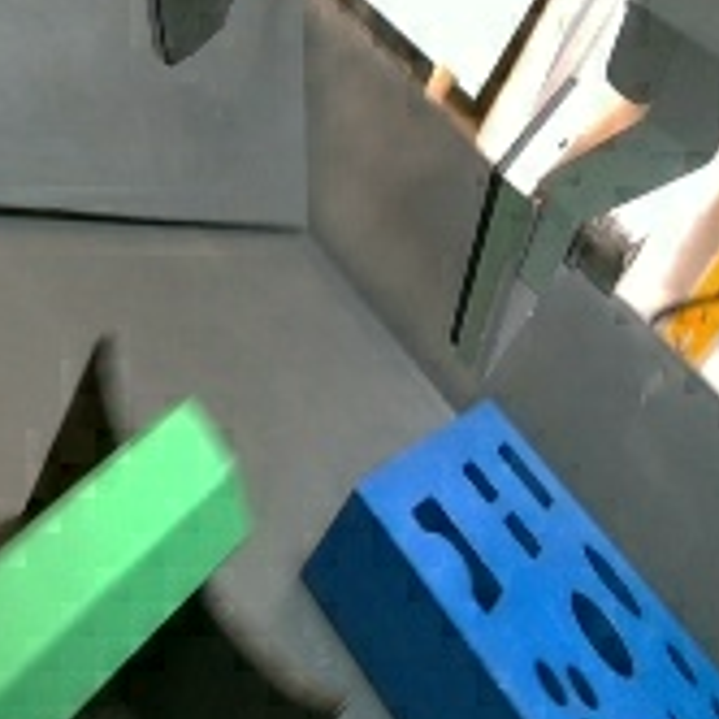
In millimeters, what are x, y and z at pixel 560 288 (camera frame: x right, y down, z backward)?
(171, -47, -595)

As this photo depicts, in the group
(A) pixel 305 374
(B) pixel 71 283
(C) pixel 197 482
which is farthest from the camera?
(A) pixel 305 374

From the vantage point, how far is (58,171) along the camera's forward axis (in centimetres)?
38.9

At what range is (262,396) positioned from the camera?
16.73 inches

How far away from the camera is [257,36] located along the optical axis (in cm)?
59.6

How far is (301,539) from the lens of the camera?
0.365m

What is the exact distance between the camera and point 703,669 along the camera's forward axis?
0.466 m

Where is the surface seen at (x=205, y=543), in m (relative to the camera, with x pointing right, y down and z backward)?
(-0.044, 0.039, -0.192)

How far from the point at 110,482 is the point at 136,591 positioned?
0.90 inches

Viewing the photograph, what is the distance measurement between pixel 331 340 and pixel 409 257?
12.6 cm

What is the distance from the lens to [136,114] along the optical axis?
45.2cm

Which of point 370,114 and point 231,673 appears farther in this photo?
point 370,114

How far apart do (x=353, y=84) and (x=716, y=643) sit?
46.8 centimetres

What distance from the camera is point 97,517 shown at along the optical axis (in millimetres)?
177

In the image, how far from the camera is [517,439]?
514mm

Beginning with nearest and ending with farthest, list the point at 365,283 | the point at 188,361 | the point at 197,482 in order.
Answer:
the point at 197,482 < the point at 188,361 < the point at 365,283

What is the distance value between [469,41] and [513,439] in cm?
153.6

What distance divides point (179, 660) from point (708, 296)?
531 millimetres

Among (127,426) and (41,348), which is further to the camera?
(41,348)

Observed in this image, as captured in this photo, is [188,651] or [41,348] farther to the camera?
[41,348]

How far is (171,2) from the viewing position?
16.6cm

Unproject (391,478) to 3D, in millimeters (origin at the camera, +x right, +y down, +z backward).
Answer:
(16, 45, -354)

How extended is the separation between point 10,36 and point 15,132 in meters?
0.042
